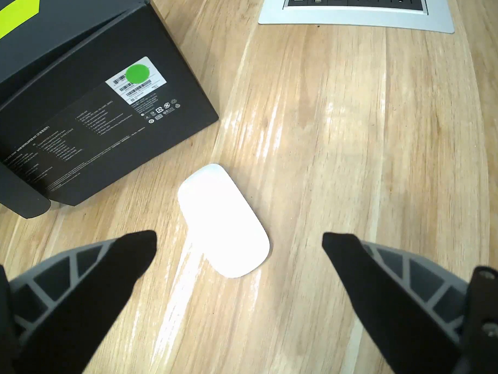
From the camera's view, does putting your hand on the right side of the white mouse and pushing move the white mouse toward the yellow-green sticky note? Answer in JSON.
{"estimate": "yes"}

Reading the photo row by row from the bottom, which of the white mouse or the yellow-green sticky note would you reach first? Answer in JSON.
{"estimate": "the white mouse"}

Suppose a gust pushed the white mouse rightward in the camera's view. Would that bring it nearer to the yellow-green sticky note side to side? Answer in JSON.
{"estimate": "no"}

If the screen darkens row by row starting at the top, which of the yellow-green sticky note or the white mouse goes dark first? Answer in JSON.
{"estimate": "the yellow-green sticky note"}

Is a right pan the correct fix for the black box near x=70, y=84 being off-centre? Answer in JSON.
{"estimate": "no"}

